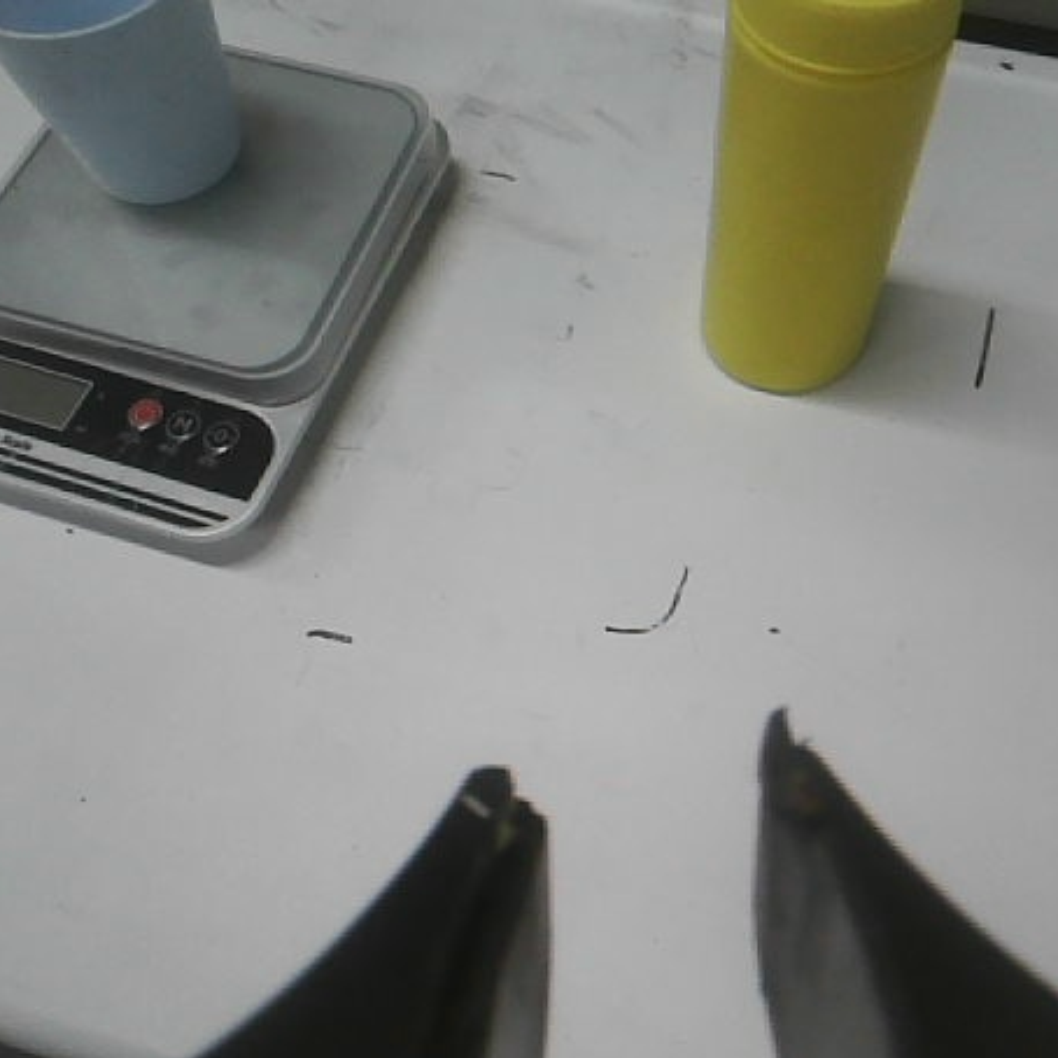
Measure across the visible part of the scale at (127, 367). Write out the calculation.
Real size ≈ 14.7 cm
Opposite edges: (0, 189), (341, 373)
Size in the image = sqrt((341 - 0)^2 + (373 - 189)^2) = 387 px
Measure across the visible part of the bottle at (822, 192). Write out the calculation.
Real size ≈ 5.7 cm
Opposite edges: (715, 183), (906, 200)
Size in the image = sqrt((906 - 715)^2 + (200 - 183)^2) = 192 px
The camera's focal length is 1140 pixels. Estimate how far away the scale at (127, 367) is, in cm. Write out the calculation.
Distance = focal length * real size / size in the image = 1140 * 14.7 / 387 = 43.3 cm
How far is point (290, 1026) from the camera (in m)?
0.070
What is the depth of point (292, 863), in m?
0.345
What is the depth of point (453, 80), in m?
0.504
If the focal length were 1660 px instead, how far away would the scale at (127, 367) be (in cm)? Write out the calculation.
Distance = focal length * real size / size in the image = 1660 * 14.7 / 387 = 63.1 cm
